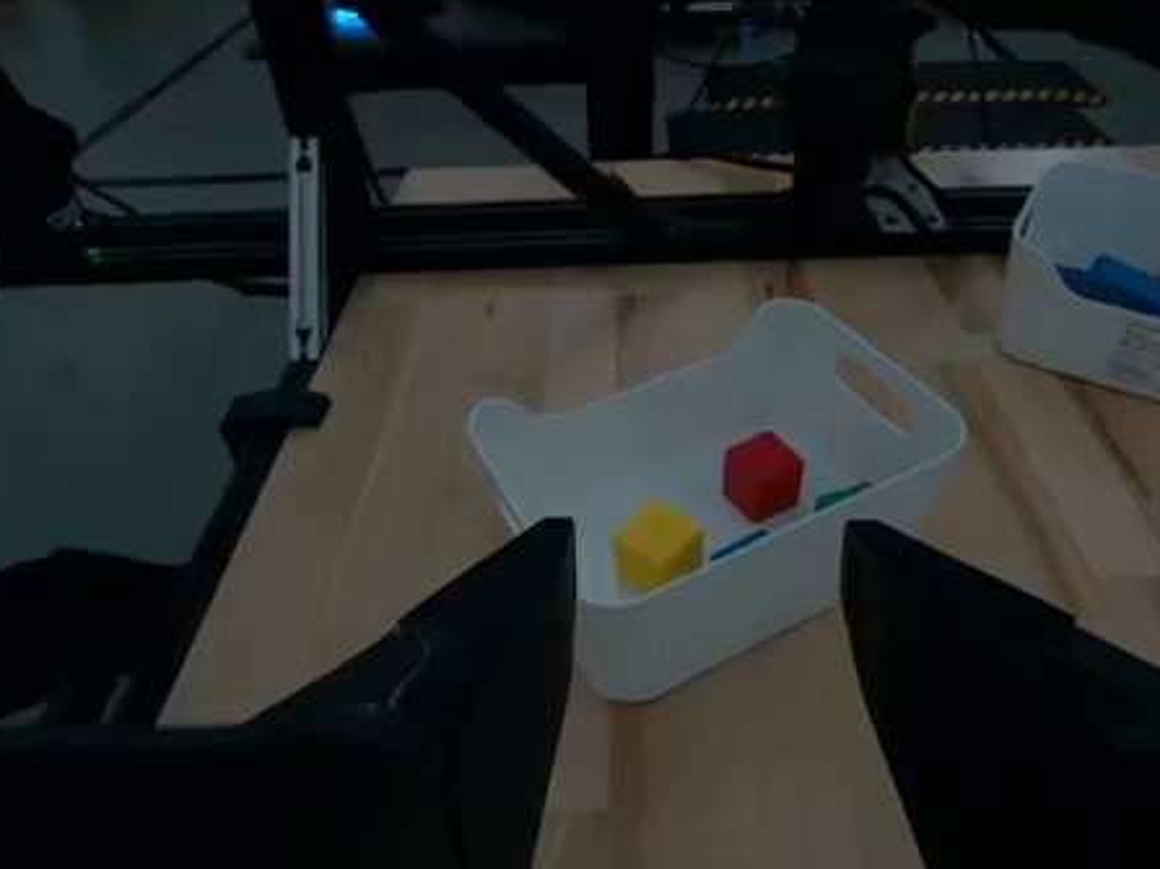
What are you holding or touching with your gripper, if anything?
My gripper is open and isn't holding anything.
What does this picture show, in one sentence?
It shows a view past two dark gripper fingers of a wooden table with white plastic bins holding colourful objects.
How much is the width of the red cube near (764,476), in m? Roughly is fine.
Something like 0.04 m.
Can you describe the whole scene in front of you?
A white plastic bin with a handle cut-out sits on a wooden tabletop, with a few colourful blocks inside it. Another white bin holding something blue is partly in view at the right, and the two dark fingers of my gripper reach in from the bottom. Behind the table are a dark metal frame, cables and a dim floor.
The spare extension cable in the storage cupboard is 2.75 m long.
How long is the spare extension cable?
The spare extension cable is 2.75 m long.
